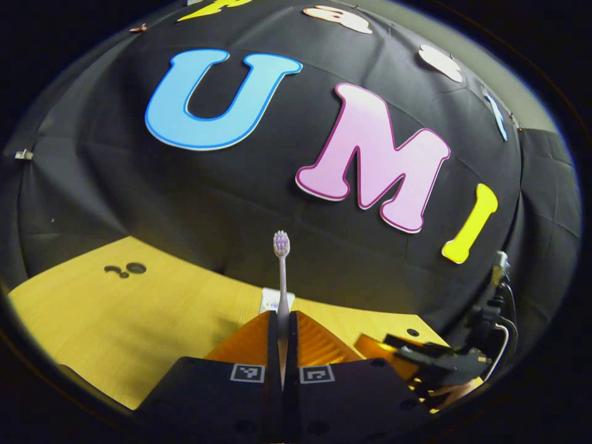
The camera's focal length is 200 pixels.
Q1. I want to know how far the white toothbrush located at [280, 243] is from the camera. (Unit: cm)
A1. About 16 cm

Q2. Which one's further back, the toothpaste tube located at [272, 302] or the spot at pixel [345, 337]?
A2. The spot at pixel [345, 337]

Q3. Is the spot at pixel [212, 139] in excess of 70 cm from the lens?
A3. Nope

Q4. What is the distance between the camera and the spot at pixel [205, 246], in cm?
A4. About 46 cm

